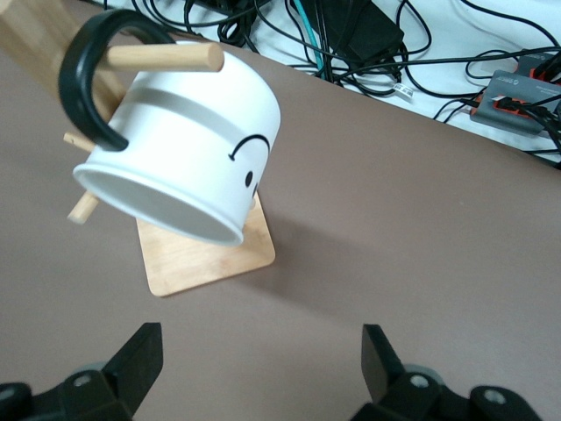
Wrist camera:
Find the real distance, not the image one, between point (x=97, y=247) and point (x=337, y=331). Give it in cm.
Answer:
32.2 centimetres
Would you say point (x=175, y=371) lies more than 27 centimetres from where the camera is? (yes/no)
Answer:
yes
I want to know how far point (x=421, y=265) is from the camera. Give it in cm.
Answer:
43.1 centimetres
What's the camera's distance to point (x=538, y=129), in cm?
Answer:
46.5 centimetres
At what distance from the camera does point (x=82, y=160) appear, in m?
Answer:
0.470 metres
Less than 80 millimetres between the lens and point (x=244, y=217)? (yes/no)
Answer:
no
